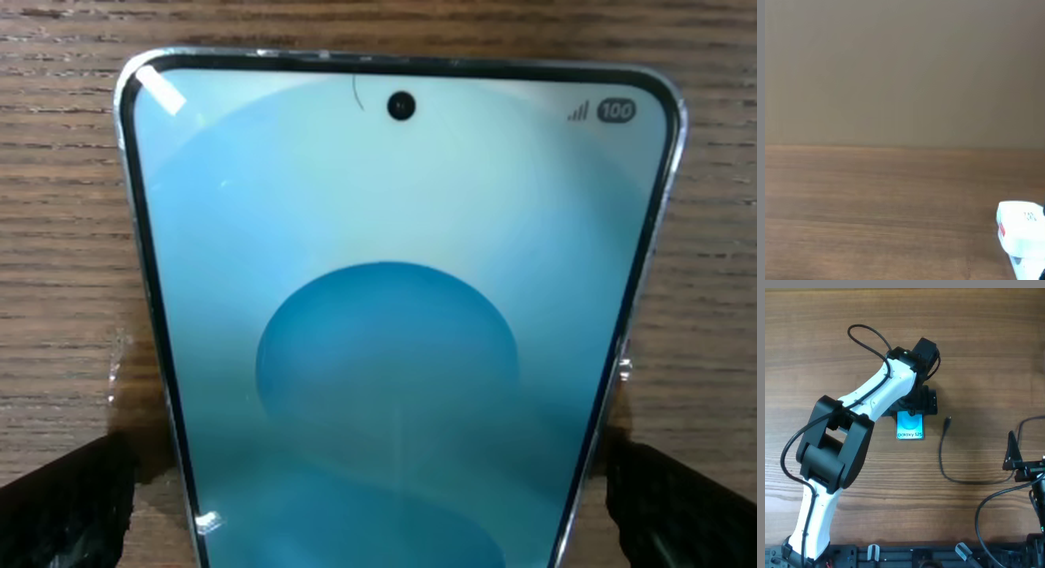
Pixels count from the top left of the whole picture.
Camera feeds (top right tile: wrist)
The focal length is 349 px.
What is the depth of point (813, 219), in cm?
44.1
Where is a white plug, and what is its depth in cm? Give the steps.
Pixel: (1033, 225)
Edges: (1038, 205), (1038, 258)
Size in the image = 258 - 205 = 53 px
Physical size ≈ 5.4 cm
Distance from the camera = focal length × physical size / size in the image = 349 × 5.4 / 53 = 35.6 cm
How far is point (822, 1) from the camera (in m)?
0.551
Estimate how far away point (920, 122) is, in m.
0.626
